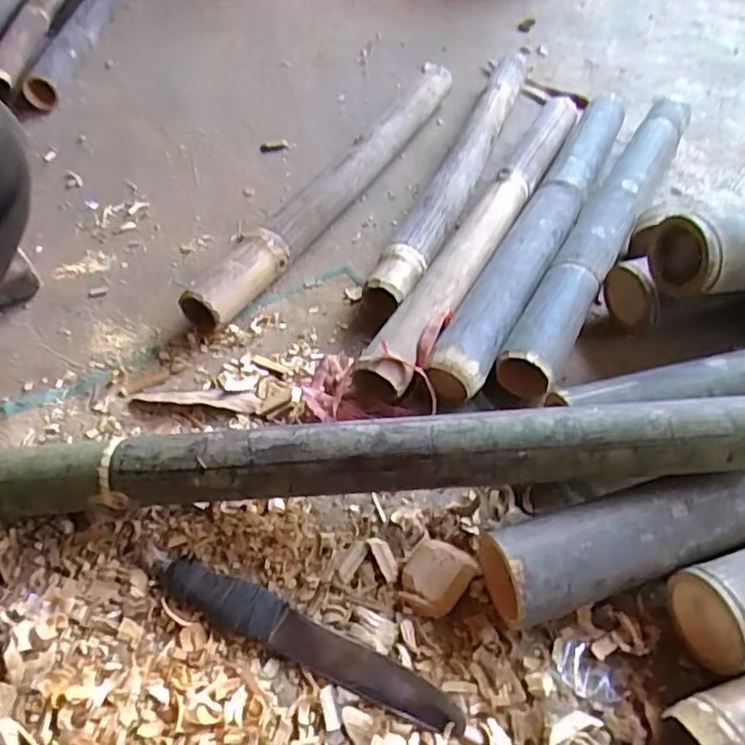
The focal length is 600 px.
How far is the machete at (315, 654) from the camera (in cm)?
46.7
